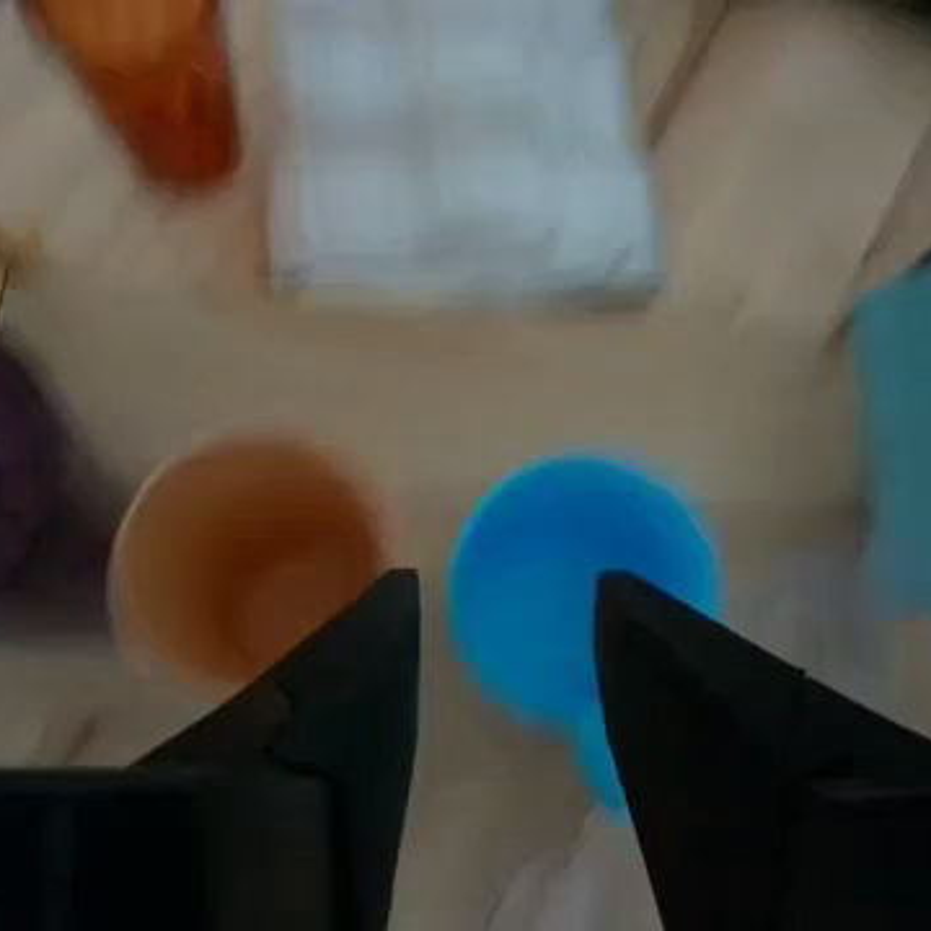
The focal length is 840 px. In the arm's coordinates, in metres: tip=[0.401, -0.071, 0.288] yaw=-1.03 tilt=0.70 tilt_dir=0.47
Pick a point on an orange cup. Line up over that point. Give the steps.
Orange cup: at (246, 546)
Going straight down, the gripper lands at: (437, 729)
Error right in the image ≈ -0.068 m
Error up in the image ≈ 0.055 m
Image right, in the arm's axes = (cos(yaw), sin(yaw)) = (cos(-1.03), sin(-1.03)) = (0.515, -0.857)
Image up, in the arm's axes = (-sin(yaw), cos(yaw)) = (0.857, 0.515)
Move = error right * image right + error up * image up = -0.068 * (0.515, -0.857) + 0.055 * (0.857, 0.515) = (0.012, 0.087) m
Target = tip + move = (0.401, -0.071) + (0.012, 0.087) = (0.413, 0.016) m
Length of the move = sqrt(0.012^2 + 0.087^2) = 0.088 m
Already lined up (within 0.02 m)? 0.088 >= 0.02, so no
